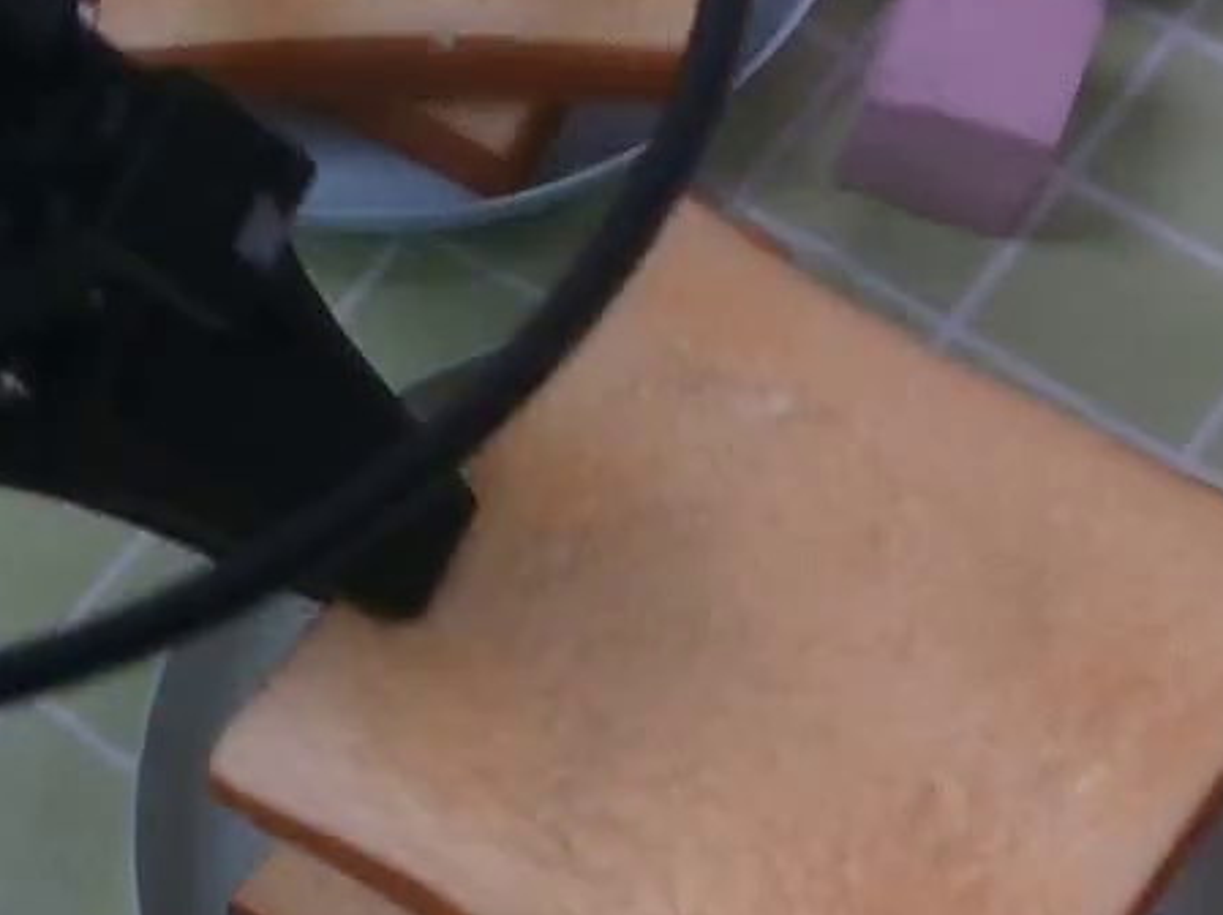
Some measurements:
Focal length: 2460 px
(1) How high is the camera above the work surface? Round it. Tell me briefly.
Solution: It's 41 centimetres up.
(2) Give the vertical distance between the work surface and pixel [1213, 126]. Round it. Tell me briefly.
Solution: It's 0 centimetres up.
